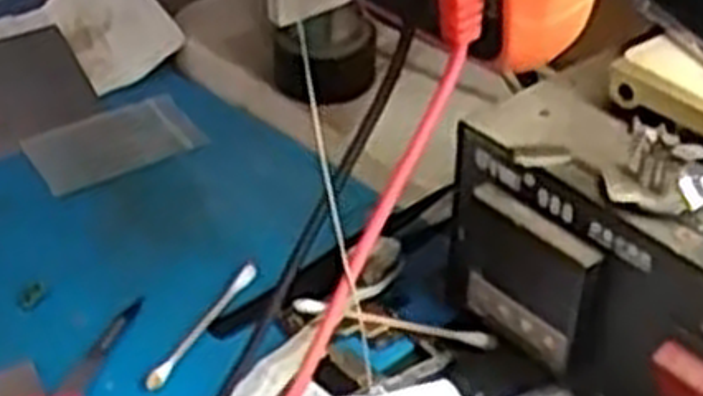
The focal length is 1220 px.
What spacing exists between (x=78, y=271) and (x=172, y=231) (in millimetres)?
41

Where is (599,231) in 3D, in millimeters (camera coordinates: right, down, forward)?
(71, 10, 365)

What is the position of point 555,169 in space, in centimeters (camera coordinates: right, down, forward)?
(5.9, -0.8, 37.4)

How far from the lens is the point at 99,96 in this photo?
1.883 feet

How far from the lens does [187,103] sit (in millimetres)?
557

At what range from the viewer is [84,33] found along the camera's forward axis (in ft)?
1.974

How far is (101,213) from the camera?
1.614ft

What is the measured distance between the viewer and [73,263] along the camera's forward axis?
46.4 cm

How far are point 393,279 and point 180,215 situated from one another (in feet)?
0.303

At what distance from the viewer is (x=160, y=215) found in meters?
0.483

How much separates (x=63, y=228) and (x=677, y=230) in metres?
0.242

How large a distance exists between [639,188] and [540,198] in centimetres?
3.3

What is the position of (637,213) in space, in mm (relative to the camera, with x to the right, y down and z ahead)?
(78, 5, 354)

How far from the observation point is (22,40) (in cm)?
60.0

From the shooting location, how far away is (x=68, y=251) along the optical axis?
46.9 centimetres

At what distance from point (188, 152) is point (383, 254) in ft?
0.382

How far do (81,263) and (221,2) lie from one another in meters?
0.202

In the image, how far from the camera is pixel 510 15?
1.020 feet
